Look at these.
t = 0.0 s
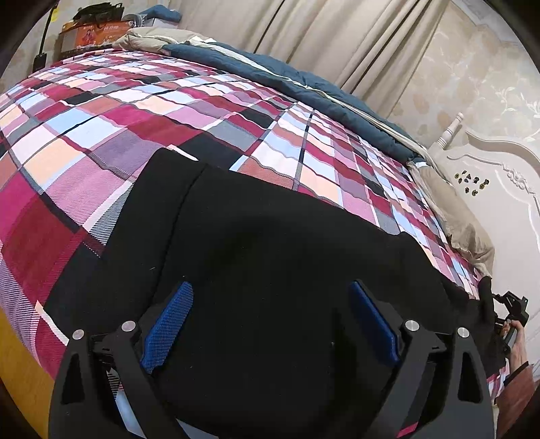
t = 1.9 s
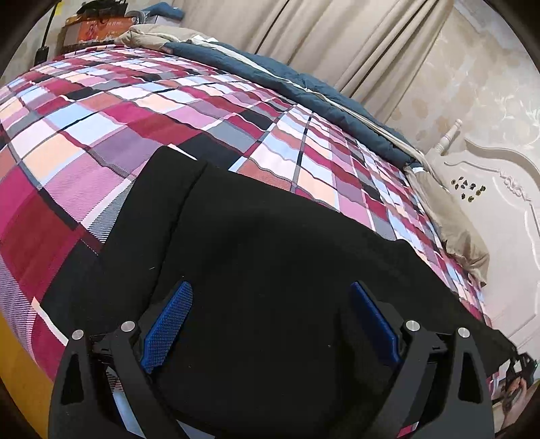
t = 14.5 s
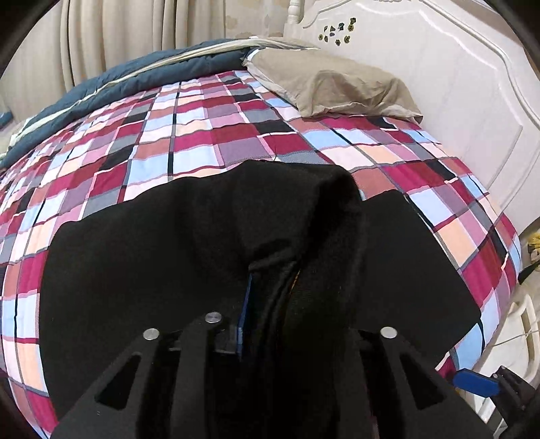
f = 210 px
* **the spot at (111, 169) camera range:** 23.9 centimeters
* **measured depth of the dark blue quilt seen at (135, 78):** 47.6 centimeters
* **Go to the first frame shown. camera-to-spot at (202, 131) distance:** 22.9 centimeters
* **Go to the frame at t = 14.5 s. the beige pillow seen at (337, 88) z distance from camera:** 34.5 centimeters
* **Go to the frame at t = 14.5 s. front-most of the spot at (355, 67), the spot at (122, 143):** the spot at (122, 143)
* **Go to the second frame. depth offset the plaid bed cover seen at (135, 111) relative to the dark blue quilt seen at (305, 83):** -54.1 centimeters
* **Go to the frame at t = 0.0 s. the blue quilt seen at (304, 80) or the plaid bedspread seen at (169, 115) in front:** the plaid bedspread
